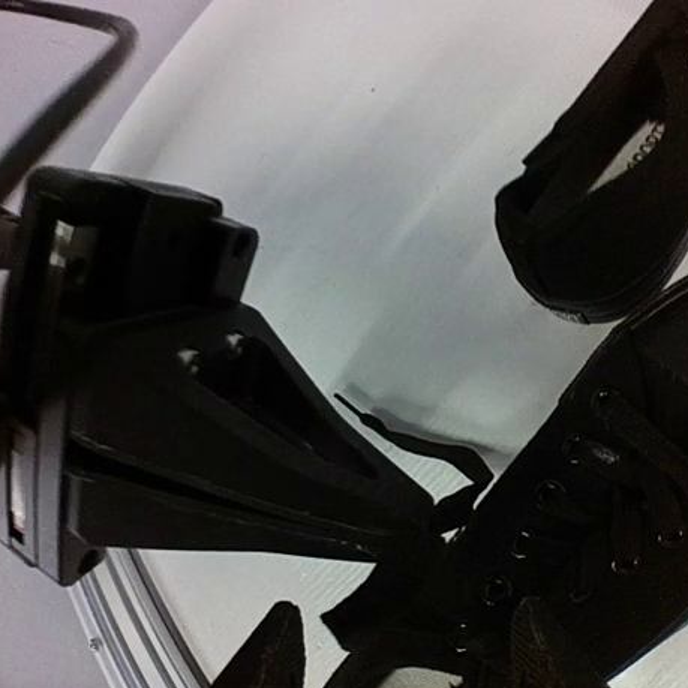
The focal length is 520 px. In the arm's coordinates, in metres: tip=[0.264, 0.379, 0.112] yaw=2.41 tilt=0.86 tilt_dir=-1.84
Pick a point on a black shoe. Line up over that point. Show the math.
Black shoe: pixel (610, 201)
Where the gripper would land: (504, 580)
Error right in the picture ≈ 0.043 m
Error up in the picture ≈ 0.109 m
Picture right, in the arm's axes = (cos(yaw), sin(yaw)) = (cos(2.41), sin(2.41)) = (-0.744, 0.668)
Picture up, in the arm's axes = (-sin(yaw), cos(yaw)) = (-0.668, -0.744)
Move = error right · picture right + error up · picture up = 0.043 · (-0.744, 0.668) + 0.109 · (-0.668, -0.744) = (-0.105, -0.052) m
New position = tip + move = (0.264, 0.379) + (-0.105, -0.052) = (0.159, 0.327) m
Distance to move = √((-0.105)² + (-0.052)²) = 0.117 m
Already lined up (within 0.02 m)? 0.117 ≥ 0.02, so no
